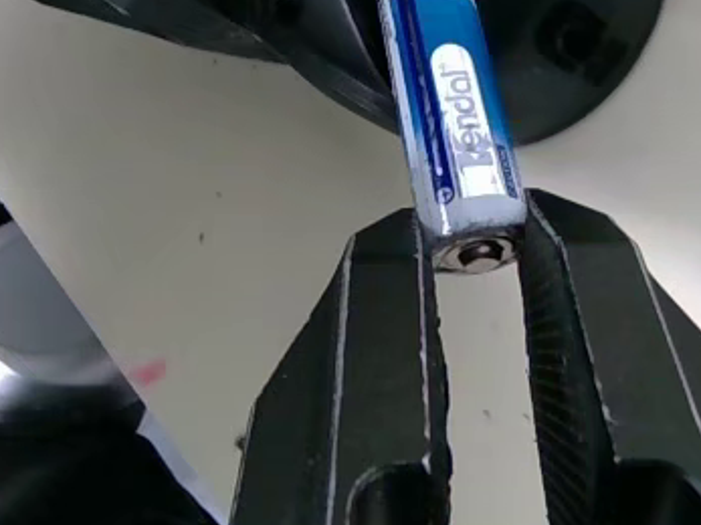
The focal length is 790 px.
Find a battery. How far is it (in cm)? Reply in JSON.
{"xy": [469, 204], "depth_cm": 9.2}
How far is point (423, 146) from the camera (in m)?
0.098
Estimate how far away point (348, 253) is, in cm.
8.6
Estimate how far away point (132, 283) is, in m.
0.163
